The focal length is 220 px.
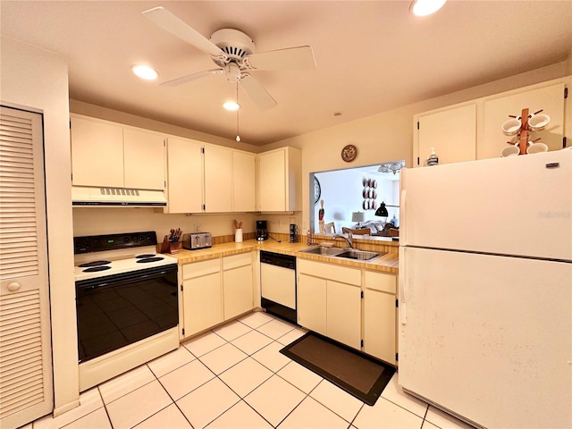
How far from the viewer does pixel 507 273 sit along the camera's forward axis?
1.29 m

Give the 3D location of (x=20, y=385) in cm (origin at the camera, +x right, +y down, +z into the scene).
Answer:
(-173, 112, 146)

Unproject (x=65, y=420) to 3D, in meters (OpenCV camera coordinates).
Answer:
(-1.49, 1.40, 1.52)

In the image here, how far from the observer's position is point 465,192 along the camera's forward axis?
4.62 feet

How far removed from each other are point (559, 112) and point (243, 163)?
9.88 ft

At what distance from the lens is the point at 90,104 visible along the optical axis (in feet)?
7.32

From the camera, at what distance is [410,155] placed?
232 centimetres

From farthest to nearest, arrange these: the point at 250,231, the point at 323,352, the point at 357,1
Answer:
the point at 250,231
the point at 323,352
the point at 357,1

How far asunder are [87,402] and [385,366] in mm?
2390

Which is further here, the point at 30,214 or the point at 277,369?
the point at 277,369

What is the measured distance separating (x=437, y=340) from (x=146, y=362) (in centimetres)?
244

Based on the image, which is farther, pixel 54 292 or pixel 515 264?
pixel 54 292

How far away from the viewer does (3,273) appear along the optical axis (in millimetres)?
1409

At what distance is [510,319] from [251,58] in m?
2.09

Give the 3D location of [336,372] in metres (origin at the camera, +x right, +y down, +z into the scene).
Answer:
(0.44, 1.36, 1.94)

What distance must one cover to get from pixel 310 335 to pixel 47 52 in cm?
322

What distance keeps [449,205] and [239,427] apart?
1.99 metres

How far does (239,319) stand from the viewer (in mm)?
2883

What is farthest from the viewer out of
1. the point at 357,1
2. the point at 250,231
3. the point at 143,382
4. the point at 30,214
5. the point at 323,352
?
the point at 250,231

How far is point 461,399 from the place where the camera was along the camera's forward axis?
1.44m

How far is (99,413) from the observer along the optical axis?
61.7 inches

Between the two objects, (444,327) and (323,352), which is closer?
(444,327)

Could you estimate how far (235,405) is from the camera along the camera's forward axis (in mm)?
1625
